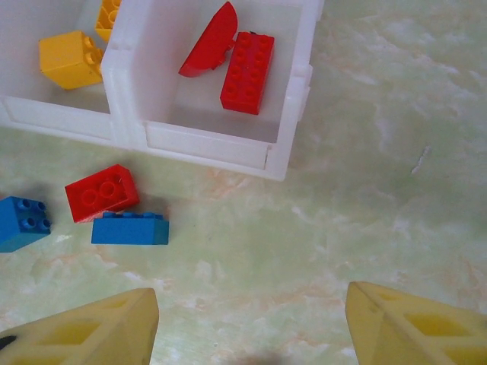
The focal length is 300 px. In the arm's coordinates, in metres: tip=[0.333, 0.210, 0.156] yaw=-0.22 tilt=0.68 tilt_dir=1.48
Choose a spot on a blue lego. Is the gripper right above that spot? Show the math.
Blue lego: pixel (24, 222)
Where the gripper would land: (269, 273)
Offset right in the image ≈ -0.187 m
Offset up in the image ≈ 0.041 m
Image right, in the arm's axes = (cos(yaw), sin(yaw)) = (cos(-0.22), sin(-0.22)) = (0.976, -0.218)
Image up, in the arm's axes = (-sin(yaw), cos(yaw)) = (0.218, 0.976)
Move = offset right × image right + offset up × image up = -0.187 × (0.976, -0.218) + 0.041 × (0.218, 0.976) = (-0.174, 0.081) m
Target = tip + move = (0.333, 0.210) + (-0.174, 0.081) = (0.159, 0.291) m
Distance to move = √((-0.174)² + 0.081²) = 0.192 m
Lined up (within 0.02 m)? 0.192 ≥ 0.02, so no
